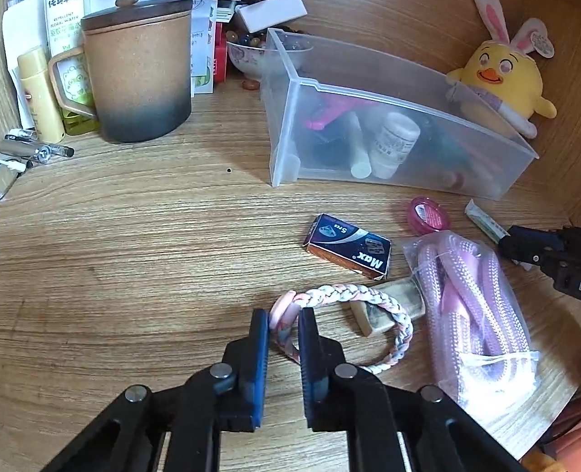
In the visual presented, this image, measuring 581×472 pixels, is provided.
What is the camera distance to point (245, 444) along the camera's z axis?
9.2 cm

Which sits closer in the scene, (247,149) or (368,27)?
(247,149)

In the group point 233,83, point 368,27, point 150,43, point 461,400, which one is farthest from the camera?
point 368,27

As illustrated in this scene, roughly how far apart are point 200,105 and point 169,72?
81mm

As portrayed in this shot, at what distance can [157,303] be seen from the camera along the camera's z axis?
0.125 metres

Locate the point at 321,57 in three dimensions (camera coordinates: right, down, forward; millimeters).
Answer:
(34, -193, 255)

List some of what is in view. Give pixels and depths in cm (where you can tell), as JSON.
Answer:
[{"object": "small blue Max box", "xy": [348, 246], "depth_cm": 15.8}, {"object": "brown lidded mug", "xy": [134, 72], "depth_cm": 14.9}, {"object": "small tan block", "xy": [382, 315], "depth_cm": 12.9}, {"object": "braided pink-and-white bracelet", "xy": [356, 298]}]

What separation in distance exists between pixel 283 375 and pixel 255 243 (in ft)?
0.244

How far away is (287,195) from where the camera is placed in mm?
187

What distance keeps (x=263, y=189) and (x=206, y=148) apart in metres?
0.064

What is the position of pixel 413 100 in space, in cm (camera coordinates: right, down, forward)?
(15.8, -17.5, 30.4)

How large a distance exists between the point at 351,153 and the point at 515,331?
0.155 metres

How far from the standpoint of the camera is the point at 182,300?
12.9cm

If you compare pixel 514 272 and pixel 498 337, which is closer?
pixel 498 337

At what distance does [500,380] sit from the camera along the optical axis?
97 millimetres

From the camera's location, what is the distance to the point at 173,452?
0.043 meters

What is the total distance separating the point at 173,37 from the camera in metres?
0.148

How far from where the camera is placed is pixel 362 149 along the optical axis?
177 mm
